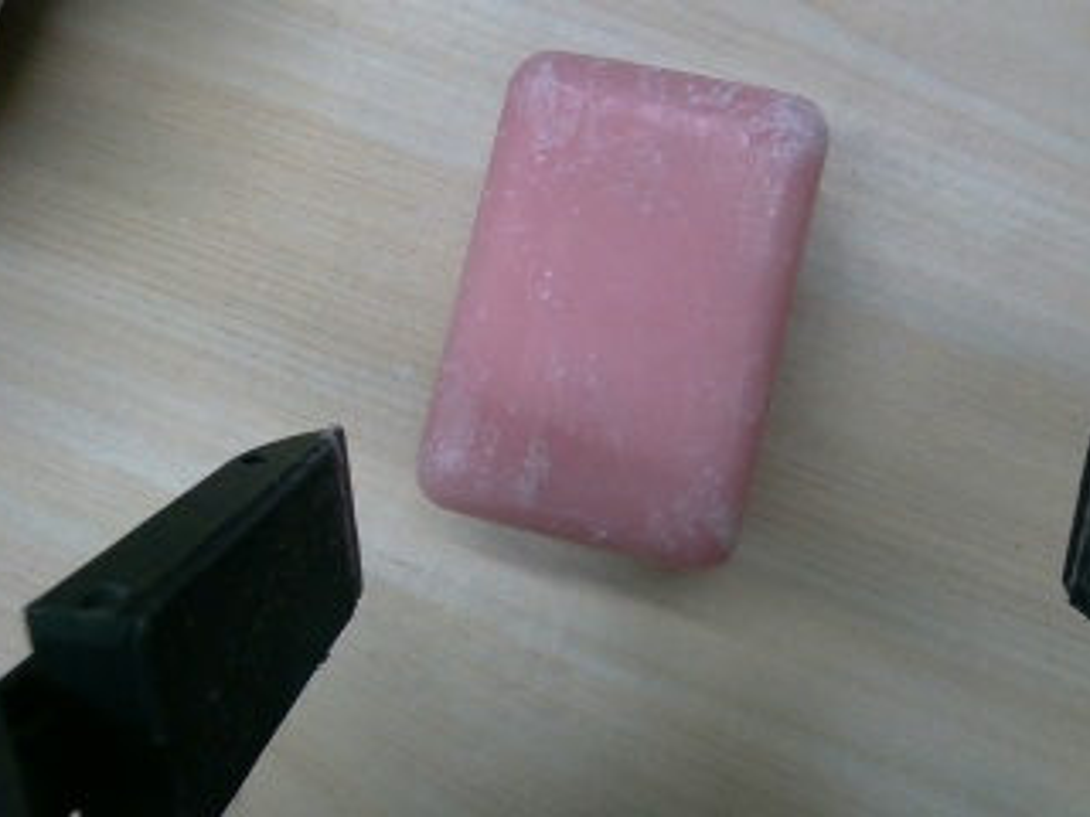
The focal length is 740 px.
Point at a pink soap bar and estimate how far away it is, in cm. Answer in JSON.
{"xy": [645, 212], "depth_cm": 11.4}
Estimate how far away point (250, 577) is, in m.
0.069
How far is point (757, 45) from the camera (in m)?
0.143
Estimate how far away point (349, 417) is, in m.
0.148
